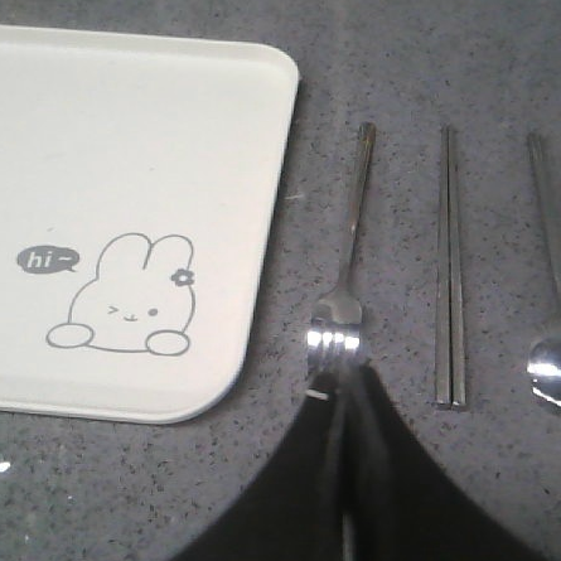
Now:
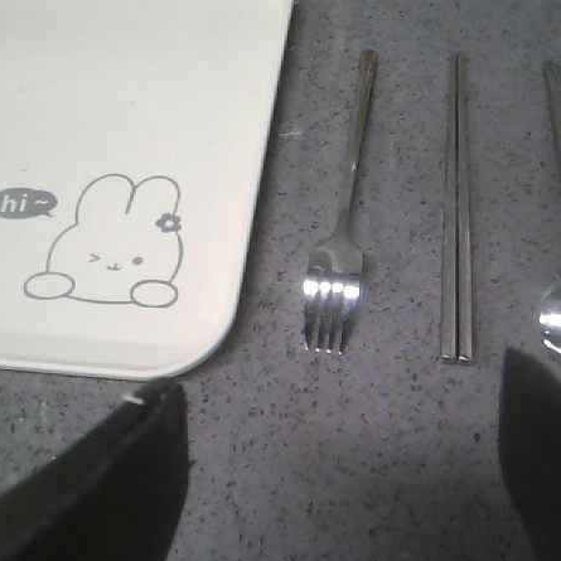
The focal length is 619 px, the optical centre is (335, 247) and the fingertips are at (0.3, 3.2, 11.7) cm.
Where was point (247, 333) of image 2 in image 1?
[254, 380]
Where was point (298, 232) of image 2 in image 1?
[302, 286]
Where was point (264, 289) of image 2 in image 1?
[270, 338]
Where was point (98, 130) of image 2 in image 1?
[119, 193]
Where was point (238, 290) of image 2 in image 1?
[247, 340]
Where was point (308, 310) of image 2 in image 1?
[311, 359]
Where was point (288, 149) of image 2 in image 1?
[293, 210]
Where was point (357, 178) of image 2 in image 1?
[357, 237]
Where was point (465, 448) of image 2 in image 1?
[460, 489]
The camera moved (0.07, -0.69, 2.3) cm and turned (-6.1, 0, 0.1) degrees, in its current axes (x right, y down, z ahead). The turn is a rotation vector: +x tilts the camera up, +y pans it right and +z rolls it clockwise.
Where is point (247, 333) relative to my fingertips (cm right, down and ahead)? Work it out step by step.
In image 1: (254, 380)
Lens distortion: small
With the camera's turn undone = (254, 380) rotated by (6.1, 0, -0.1) degrees = (256, 312)
Parallax in y = 312 - 333 = -21 px
Pixels from centre = 312 - 247 = 65 px
Depth = (focal length * move down - pixels from centre * move ahead) / parallax = (619 * (-0.69) - 65 * 2.3) / (-21) = (-427.11 - 149.5) / (-21) = -576.61 / (-21) = 27.5 cm
Right of the camera = (x - centre x) * depth / focal length = (247 - 335) * 27.5 / 619 = -3.9 cm
Down from the camera = (y - centre y) * depth / focal length = (333 - 247) * 27.5 / 619 = 3.8 cm
From the fingertips = (right, down, depth) - fingertips = (-3.9, 3.8, 27.5) - (0.3, 3.2, 11.7) = (-4.2, 0.6, 15.8) cm
Between the fingers? no
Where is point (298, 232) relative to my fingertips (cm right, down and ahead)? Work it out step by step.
In image 1: (302, 286)
Lens distortion: small
With the camera's turn undone = (302, 286) rotated by (6.1, 0, -0.1) degrees = (302, 220)
Parallax in y = 220 - 232 = -12 px
Pixels from centre = 220 - 247 = -27 px
Depth = (focal length * move down - pixels from centre * move ahead) / parallax = (619 * (-0.69) - (-27) * 2.3) / (-12) = (-427.11 - (-62.1)) / (-12) = -365.01 / (-12) = 30.4 cm
Right of the camera = (x - centre x) * depth / focal length = (298 - 335) * 30.4 / 619 = -1.8 cm
Down from the camera = (y - centre y) * depth / focal length = (232 - 247) * 30.4 / 619 = -0.7 cm
From the fingertips = (right, down, depth) - fingertips = (-1.8, -0.7, 30.4) - (0.3, 3.2, 11.7) = (-2.1, -3.9, 18.7) cm
Between the fingers? no
